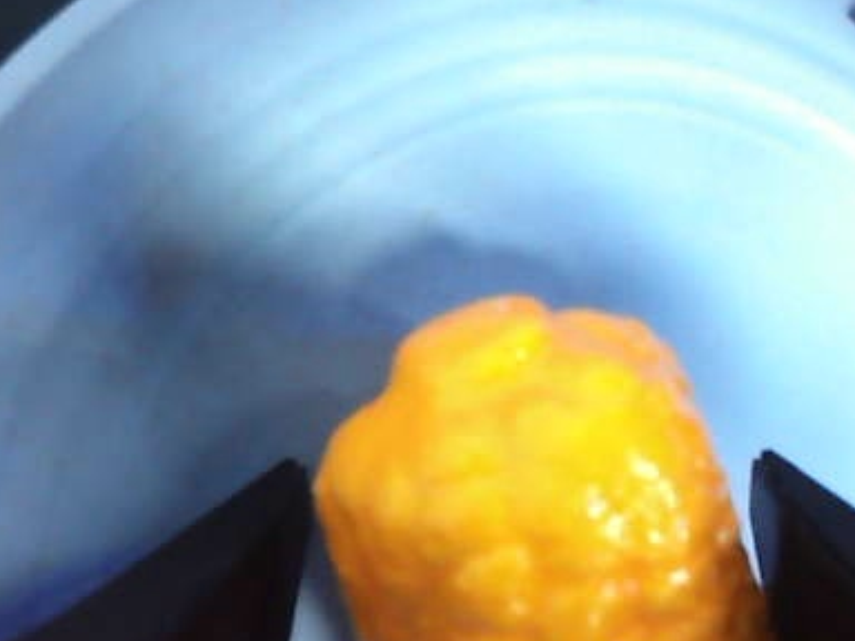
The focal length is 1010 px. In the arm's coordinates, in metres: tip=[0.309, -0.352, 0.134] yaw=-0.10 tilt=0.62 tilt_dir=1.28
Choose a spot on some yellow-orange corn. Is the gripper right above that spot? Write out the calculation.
Yellow-orange corn: at (551, 564)
Going straight down, the gripper lands at: (541, 484)
Gap right in the picture ~ -0.002 m
Gap up in the picture ~ -0.008 m
Picture right, in the arm's axes = (cos(yaw), sin(yaw)) = (cos(-0.10), sin(-0.10)) = (0.995, -0.100)
Picture up, in the arm's axes = (-sin(yaw), cos(yaw)) = (0.100, 0.995)
Move = gap right * picture right + gap up * picture up = -0.002 * (0.995, -0.100) + (-0.008) * (0.100, 0.995) = (-0.003, -0.008) m
New position = tip + move = (0.309, -0.352) + (-0.003, -0.008) = (0.306, -0.360) m
Distance to move = sqrt((-0.003)**2 + (-0.008)**2) = 0.009 m
Lined up (within 0.02 m)? 0.009 < 0.02, so yes
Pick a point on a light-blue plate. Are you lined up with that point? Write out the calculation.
Light-blue plate: at (695, 107)
Going straight down, the gripper lands at: (541, 484)
Gap right in the picture ~ 0.025 m
Gap up in the picture ~ 0.054 m
Picture right, in the arm's axes = (cos(yaw), sin(yaw)) = (cos(-0.10), sin(-0.10)) = (0.995, -0.100)
Picture up, in the arm's axes = (-sin(yaw), cos(yaw)) = (0.100, 0.995)
Move = gap right * picture right + gap up * picture up = 0.025 * (0.995, -0.100) + 0.054 * (0.100, 0.995) = (0.030, 0.051) m
New position = tip + move = (0.309, -0.352) + (0.030, 0.051) = (0.339, -0.301) m
Distance to move = sqrt(0.030**2 + 0.051**2) = 0.059 m
Lined up (within 0.02 m)? 0.059 >= 0.02, so no
